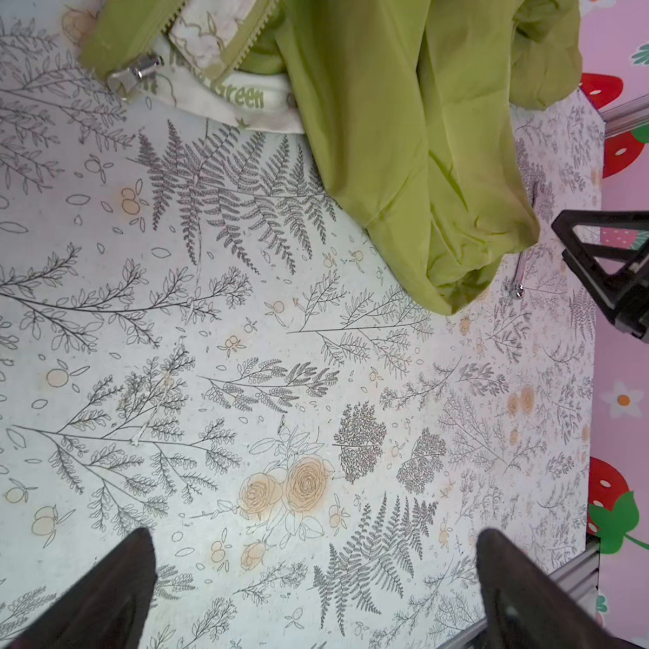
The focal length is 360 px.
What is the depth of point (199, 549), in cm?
23.1
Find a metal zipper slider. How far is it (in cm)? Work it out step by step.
Pixel: (122, 82)
Edge pixels: (112, 92), (154, 54)
Span in the image = sqrt((154 - 112)**2 + (92 - 54)**2) = 57 px
True span ~ 3.0 cm
Depth = focal length * true span / span in the image = 360 * 3.0 / 57 = 18.9 cm
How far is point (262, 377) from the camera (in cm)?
25.4
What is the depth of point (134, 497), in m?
0.207
